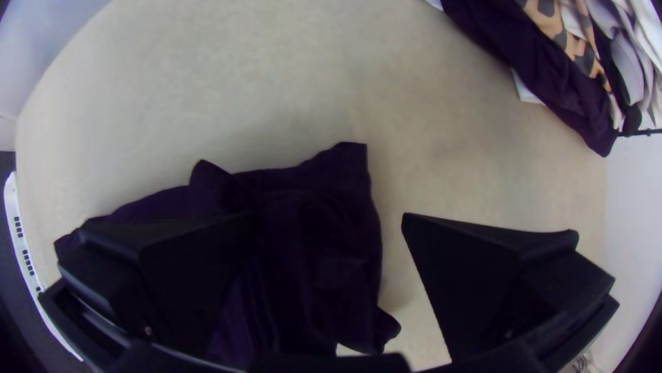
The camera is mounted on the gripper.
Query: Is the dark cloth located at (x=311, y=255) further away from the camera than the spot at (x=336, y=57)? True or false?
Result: false
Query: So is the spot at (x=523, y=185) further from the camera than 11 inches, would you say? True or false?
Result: false
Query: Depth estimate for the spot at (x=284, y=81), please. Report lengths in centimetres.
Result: 16.2
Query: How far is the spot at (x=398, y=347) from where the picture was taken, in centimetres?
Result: 16.3
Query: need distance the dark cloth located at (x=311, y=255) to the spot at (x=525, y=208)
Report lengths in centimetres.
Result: 19.9
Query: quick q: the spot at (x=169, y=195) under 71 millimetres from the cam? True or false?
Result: false
